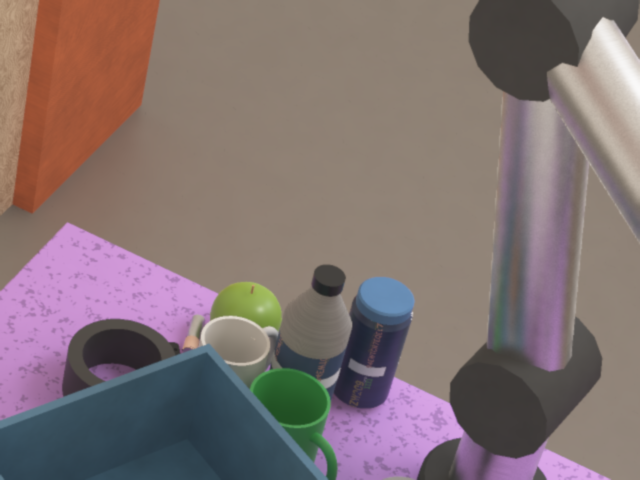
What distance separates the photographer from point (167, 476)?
1.915m

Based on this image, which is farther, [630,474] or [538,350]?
[630,474]

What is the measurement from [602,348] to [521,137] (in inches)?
64.12

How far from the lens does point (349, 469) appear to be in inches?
77.61

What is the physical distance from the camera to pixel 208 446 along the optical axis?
192.6 centimetres

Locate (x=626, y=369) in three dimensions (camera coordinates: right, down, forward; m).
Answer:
(0.483, 0.204, 3.235)

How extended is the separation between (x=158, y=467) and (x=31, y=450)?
0.154 meters

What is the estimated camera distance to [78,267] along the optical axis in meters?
2.110

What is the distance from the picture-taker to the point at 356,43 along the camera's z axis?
3763mm

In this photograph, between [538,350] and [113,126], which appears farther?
[113,126]

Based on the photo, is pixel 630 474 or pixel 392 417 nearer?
pixel 392 417

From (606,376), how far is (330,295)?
1408 millimetres

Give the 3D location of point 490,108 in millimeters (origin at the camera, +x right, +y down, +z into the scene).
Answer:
(307, -236, 3692)

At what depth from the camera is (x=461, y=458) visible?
1.903 meters

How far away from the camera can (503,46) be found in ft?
5.328

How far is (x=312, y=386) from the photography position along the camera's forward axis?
75.69 inches

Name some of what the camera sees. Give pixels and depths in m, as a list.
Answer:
- battery [194,333]: 2.050 m

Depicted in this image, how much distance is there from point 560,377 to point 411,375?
4.344ft
